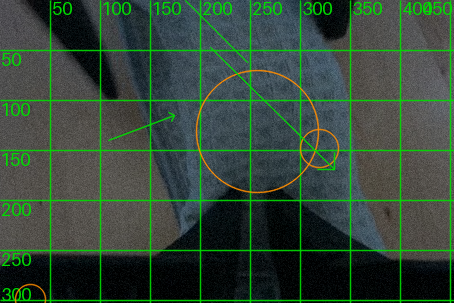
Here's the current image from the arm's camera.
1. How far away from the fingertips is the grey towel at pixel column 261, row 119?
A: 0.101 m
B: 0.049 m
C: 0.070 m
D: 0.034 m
D
